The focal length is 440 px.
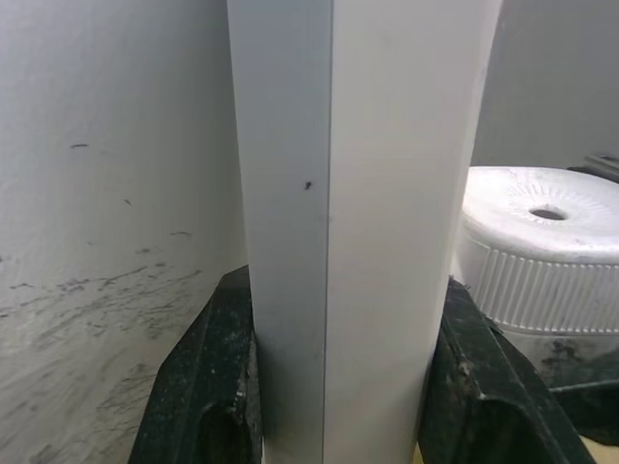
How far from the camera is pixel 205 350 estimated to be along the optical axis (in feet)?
0.214

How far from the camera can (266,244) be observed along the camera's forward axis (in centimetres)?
6.1

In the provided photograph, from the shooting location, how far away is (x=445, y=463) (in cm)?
6.3

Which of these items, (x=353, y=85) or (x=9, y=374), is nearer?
(x=353, y=85)

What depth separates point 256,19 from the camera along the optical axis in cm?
5.3

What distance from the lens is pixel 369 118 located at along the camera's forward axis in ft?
0.177

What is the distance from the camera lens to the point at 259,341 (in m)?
0.068

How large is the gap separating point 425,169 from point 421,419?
4.1 cm

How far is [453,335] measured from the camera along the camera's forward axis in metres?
0.066

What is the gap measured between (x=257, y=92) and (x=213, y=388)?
0.040 metres

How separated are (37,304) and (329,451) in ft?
0.223

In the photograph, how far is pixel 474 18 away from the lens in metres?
0.053

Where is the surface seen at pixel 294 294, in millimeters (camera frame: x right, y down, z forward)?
(-2, 9, 61)

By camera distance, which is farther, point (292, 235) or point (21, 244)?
point (21, 244)

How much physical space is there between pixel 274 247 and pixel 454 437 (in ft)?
0.121

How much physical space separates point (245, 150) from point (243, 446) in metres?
0.041

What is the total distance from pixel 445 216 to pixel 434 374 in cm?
2.6

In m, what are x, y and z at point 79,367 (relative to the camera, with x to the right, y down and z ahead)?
(-0.057, 0.034, 0.106)

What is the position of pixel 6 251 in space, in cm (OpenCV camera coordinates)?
(-5.9, 0.4, 8.2)

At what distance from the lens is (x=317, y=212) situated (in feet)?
0.185
